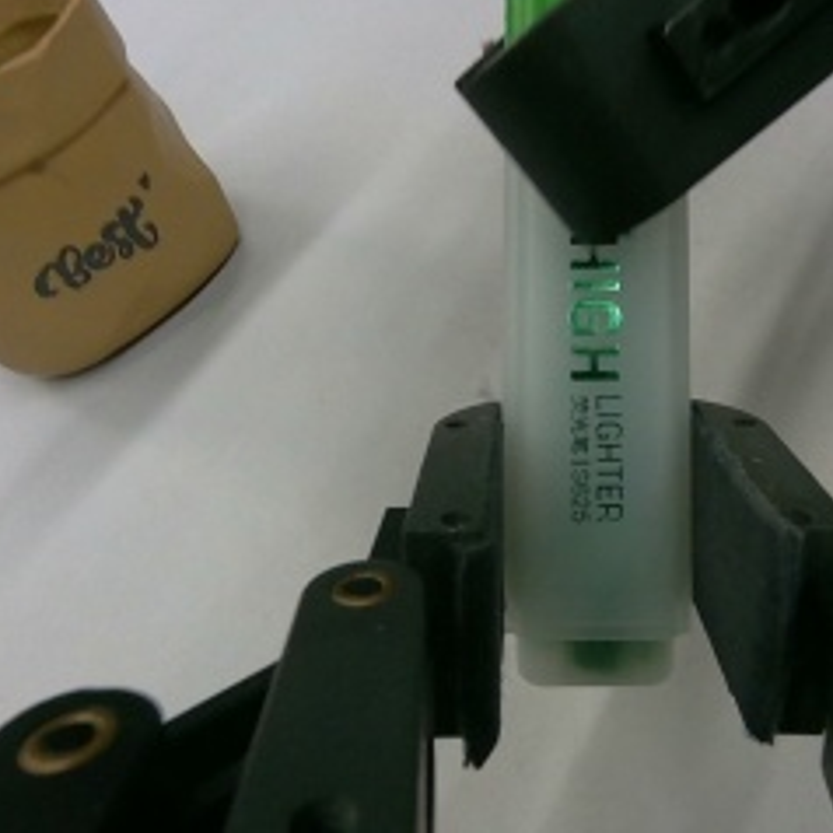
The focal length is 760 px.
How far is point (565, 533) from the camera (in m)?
0.081
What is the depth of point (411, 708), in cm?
5.2
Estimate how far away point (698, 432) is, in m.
0.084
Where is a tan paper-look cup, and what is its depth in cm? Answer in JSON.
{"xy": [36, 204], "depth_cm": 17.5}
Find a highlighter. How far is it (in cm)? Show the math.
Pixel: (596, 453)
Edges: (595, 246), (595, 684)
Size in pixels = 684 − 246 = 438 px
True size ≈ 4.8 cm
Depth = focal length × true size ÷ size in pixels = 760 × 4.8 ÷ 438 = 8.3 cm
